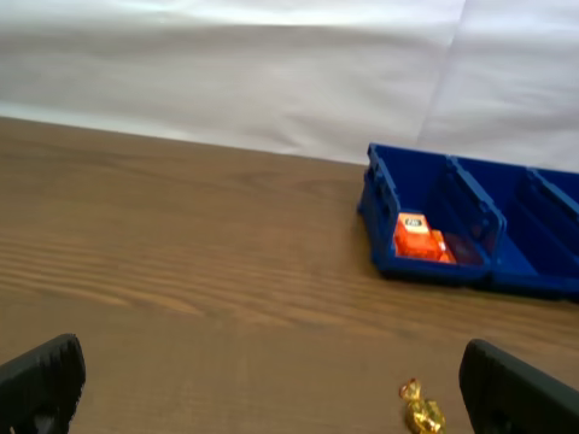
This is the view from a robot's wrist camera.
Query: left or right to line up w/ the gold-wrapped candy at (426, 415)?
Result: right
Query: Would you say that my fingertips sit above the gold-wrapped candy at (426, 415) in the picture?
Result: yes
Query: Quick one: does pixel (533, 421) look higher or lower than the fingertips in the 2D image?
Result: lower
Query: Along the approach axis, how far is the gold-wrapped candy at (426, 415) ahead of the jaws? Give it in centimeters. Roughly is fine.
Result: about 11 centimeters
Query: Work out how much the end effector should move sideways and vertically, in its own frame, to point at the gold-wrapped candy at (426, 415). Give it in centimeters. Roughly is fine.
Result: 10 centimeters to the right, then 16 centimeters down
